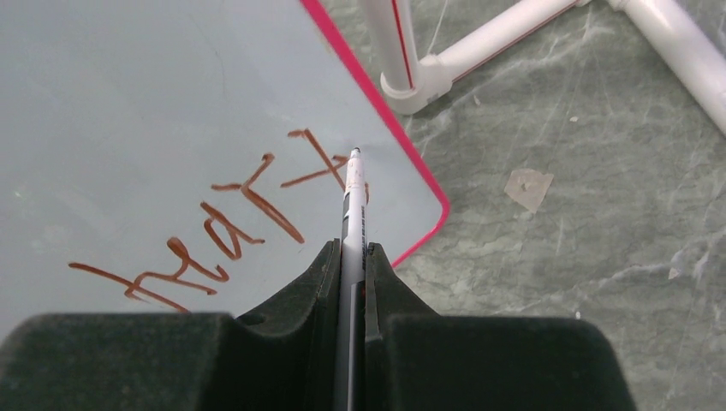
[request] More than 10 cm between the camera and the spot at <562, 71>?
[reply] yep
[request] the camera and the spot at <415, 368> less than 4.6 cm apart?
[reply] yep
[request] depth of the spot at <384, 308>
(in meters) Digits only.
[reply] 0.082
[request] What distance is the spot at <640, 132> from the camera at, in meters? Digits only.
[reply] 0.283
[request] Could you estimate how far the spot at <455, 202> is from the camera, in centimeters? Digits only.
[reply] 30.4
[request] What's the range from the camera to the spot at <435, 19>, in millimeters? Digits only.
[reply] 326
